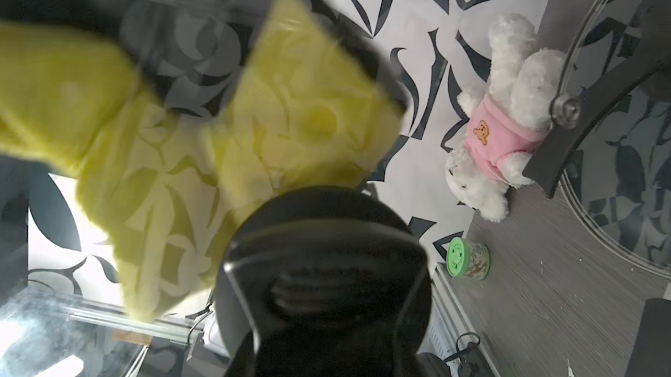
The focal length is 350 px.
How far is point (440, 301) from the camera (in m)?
0.773
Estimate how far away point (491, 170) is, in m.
0.562
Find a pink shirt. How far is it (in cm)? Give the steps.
Location: (494, 138)
Edges: (480, 169), (512, 119)
Size in the image = √((512 − 480)² + (169 − 119)²) = 59 px
Real size ≈ 8.9 cm
Depth = focal length × real size ÷ size in the image = 350 × 8.9 ÷ 59 = 52.8 cm
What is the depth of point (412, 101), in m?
0.726
